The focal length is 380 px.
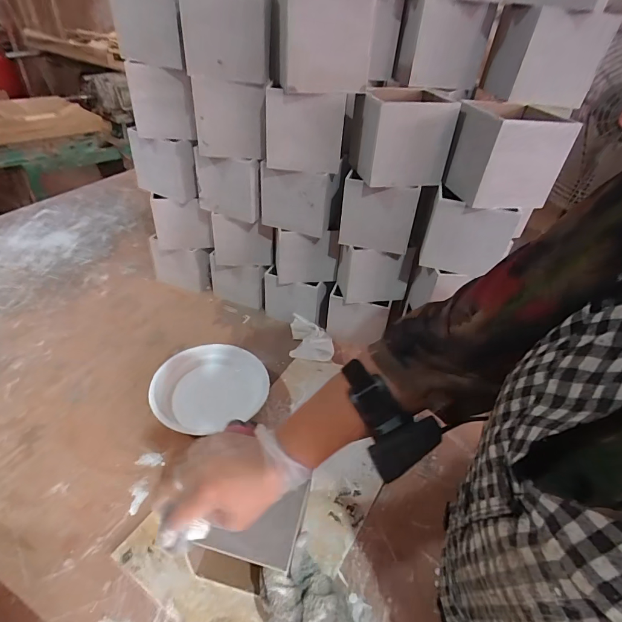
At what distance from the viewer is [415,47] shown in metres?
0.564

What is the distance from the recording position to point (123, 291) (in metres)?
0.825

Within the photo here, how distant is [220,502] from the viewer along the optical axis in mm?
331

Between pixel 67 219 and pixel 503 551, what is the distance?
46.84 inches

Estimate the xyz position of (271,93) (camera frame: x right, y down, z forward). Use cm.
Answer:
(-5.5, -30.0, 52.5)

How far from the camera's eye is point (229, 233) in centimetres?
72.3

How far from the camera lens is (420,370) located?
347mm

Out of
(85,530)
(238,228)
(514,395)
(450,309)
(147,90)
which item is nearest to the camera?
(514,395)

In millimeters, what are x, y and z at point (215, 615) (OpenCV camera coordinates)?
(-104, 332, 414)

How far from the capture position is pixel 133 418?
1.946 feet

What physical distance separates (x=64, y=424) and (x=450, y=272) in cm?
62.9

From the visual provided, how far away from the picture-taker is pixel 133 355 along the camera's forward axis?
705 mm

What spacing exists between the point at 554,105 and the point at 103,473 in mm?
817

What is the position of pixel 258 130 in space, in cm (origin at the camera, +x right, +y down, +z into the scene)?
(-8.3, -28.5, 60.2)

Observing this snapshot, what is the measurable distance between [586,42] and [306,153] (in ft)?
1.248

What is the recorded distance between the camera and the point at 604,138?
1.609 ft

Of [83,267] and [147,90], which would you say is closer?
[147,90]

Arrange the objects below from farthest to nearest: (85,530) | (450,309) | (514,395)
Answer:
(85,530)
(450,309)
(514,395)

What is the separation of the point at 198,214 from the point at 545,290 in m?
0.641

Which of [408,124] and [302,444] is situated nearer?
[302,444]

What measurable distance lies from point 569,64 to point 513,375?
1.561 feet

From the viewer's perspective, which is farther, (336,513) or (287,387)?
(287,387)

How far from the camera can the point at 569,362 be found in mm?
222
